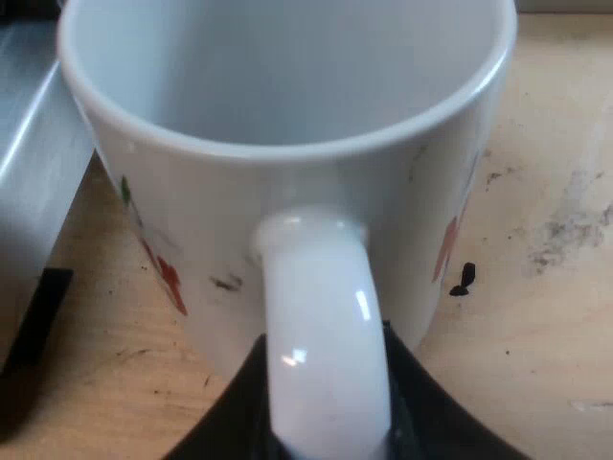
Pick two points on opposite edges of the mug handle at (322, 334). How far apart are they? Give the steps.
True size ≈ 1.6 cm
Opposite edges: (267, 340), (381, 328)
Apparent size = √((381 - 267)² + (340 - 328)²) = 115 px
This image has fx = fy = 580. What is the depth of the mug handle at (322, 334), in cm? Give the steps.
Depth = focal length · true size / apparent size = 580 · 1.6 / 115 = 8.1 cm
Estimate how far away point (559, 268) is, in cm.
18.7
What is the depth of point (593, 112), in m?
0.220
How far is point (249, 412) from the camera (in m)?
0.076
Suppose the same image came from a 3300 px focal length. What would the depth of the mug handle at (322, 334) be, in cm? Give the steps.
Depth = focal length · true size / apparent size = 3300 · 1.6 / 115 = 45.9 cm
